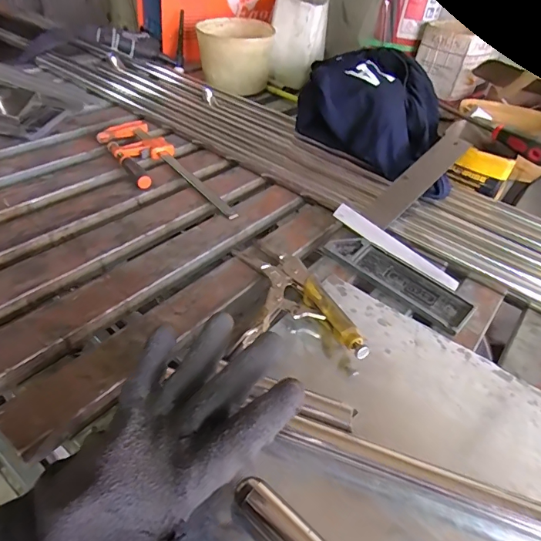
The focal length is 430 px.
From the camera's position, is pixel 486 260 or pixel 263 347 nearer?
pixel 263 347

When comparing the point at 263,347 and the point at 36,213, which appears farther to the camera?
the point at 36,213

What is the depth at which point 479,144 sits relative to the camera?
72.2cm

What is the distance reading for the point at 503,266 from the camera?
0.56 m

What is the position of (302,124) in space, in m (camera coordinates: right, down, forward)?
(0.053, -0.243, 0.724)

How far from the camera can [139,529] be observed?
0.23 metres

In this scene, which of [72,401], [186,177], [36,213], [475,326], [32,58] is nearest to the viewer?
[72,401]

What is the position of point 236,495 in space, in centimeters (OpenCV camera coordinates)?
(-2.3, 15.3, 29.6)

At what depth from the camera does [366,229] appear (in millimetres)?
547

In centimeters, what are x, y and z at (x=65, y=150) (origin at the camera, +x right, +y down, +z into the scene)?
(-31.9, -18.6, 67.5)

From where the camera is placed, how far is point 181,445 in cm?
25.8

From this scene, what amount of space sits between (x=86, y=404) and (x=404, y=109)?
59.7cm

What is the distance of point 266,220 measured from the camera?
0.60m

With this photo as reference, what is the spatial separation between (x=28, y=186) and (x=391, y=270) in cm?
48.9

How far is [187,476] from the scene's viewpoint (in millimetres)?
245

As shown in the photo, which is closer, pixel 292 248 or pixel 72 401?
pixel 72 401

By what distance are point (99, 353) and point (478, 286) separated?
442 millimetres

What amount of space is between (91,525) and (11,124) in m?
0.65

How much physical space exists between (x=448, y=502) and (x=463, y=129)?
599mm

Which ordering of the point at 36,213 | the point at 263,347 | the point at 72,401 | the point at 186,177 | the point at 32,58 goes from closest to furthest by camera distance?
1. the point at 263,347
2. the point at 72,401
3. the point at 36,213
4. the point at 186,177
5. the point at 32,58

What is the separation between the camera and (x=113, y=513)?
0.23 m

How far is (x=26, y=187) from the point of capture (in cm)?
58.6

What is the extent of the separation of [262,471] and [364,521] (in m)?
0.08
